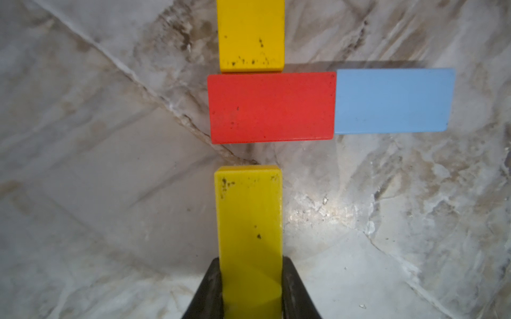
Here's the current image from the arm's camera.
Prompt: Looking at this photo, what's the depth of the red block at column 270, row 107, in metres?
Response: 0.084

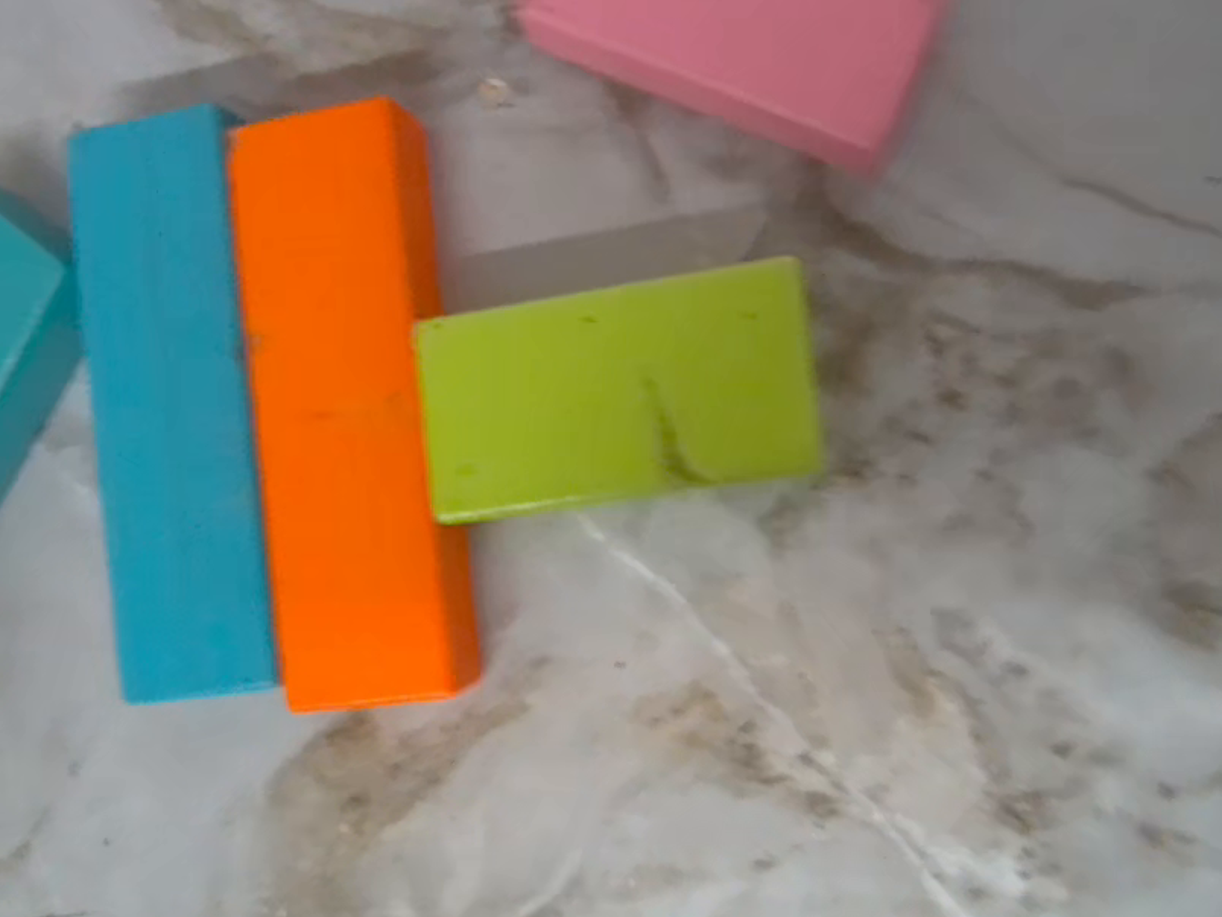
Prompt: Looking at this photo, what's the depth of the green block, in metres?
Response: 0.152

